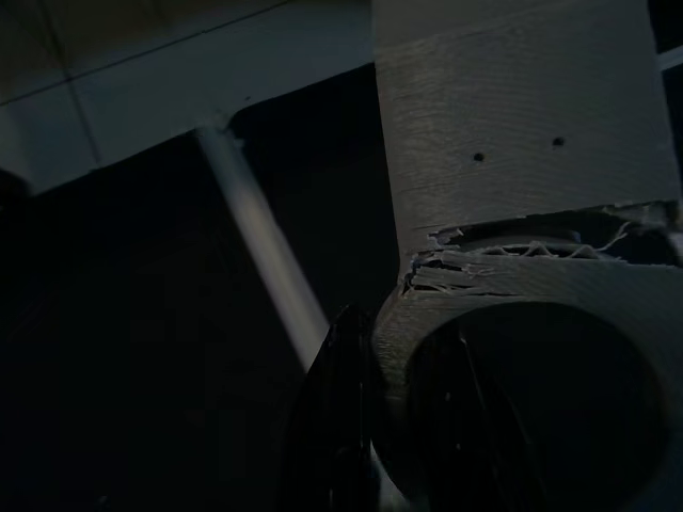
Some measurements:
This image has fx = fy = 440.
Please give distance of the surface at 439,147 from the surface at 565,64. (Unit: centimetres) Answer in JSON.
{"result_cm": 2.7}
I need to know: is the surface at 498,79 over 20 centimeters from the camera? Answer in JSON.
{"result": false}
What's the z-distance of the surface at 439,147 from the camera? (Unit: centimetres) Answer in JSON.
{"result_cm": 8.7}
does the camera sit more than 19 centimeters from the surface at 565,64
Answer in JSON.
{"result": false}
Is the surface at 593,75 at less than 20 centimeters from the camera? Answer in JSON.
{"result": true}
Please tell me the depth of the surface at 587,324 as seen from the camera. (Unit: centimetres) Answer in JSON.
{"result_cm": 8.4}
